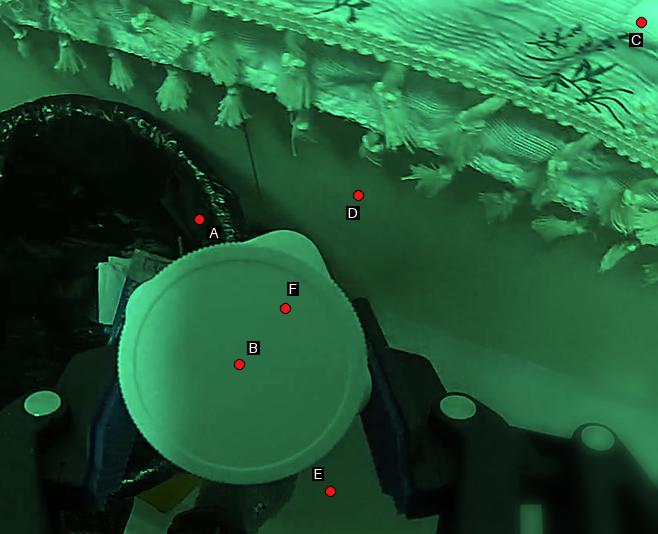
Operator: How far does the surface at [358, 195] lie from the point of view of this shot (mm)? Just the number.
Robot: 328
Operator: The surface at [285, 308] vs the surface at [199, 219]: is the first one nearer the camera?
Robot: Yes.
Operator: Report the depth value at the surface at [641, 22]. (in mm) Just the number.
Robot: 85
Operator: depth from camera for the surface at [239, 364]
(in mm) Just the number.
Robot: 71
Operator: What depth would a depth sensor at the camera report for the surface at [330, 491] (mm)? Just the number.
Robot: 837
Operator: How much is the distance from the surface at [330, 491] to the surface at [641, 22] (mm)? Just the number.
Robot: 887
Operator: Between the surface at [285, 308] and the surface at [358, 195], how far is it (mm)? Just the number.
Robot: 262
